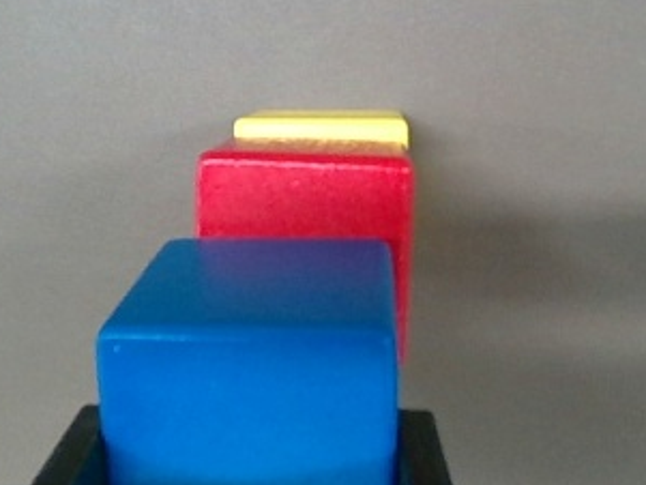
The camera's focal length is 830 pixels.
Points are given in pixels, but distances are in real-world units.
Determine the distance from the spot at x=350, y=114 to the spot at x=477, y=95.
4.3 centimeters

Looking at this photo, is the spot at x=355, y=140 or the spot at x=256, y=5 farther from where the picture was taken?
The spot at x=256, y=5

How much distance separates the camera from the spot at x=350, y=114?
27.7 centimeters

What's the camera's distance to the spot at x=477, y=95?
27.6 centimeters

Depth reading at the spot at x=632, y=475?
30.1 centimeters

